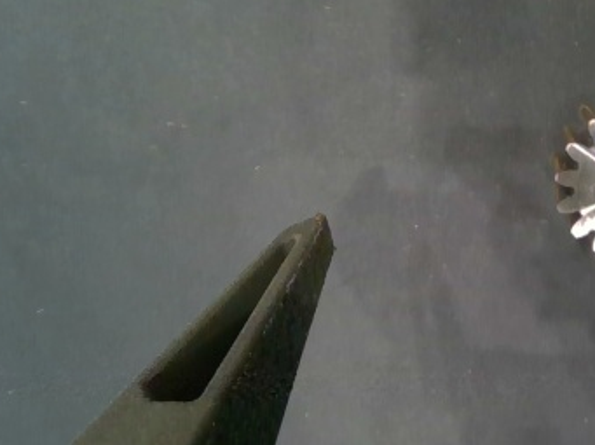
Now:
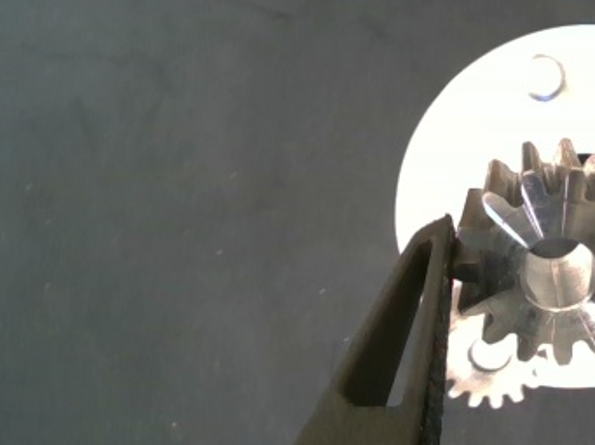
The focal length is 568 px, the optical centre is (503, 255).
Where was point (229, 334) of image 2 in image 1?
[530, 159]
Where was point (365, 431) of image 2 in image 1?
on the gripper
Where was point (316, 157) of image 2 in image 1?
out of view
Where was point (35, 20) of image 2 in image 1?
out of view
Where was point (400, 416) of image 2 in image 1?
on the gripper
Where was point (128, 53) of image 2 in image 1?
out of view
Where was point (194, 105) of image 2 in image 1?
out of view
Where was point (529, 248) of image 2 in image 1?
moved
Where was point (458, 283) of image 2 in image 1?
on the gripper
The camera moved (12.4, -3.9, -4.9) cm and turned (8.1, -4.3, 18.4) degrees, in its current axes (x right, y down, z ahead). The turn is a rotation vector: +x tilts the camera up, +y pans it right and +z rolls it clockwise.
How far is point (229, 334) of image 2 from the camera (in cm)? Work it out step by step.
In image 1: (530, 159)
Lens distortion: small
With the camera's turn undone = (530, 159) rotated by (-8.1, 4.3, -18.4) degrees = (553, 228)
Parallax in x = 553 - 229 = 324 px
Pixels from centre = 553 - 503 = 50 px
Depth = (focal length * move right - pixels from centre * move ahead) / parallax = (568 * 12.4 - 50 * (-4.9)) / 324 = (7043.2 - (-245)) / 324 = 7288.2 / 324 = 22.5 cm
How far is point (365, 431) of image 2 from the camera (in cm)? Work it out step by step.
In image 1: it moves with the camera, so can't triangulate
Depth ~ 7.2 cm
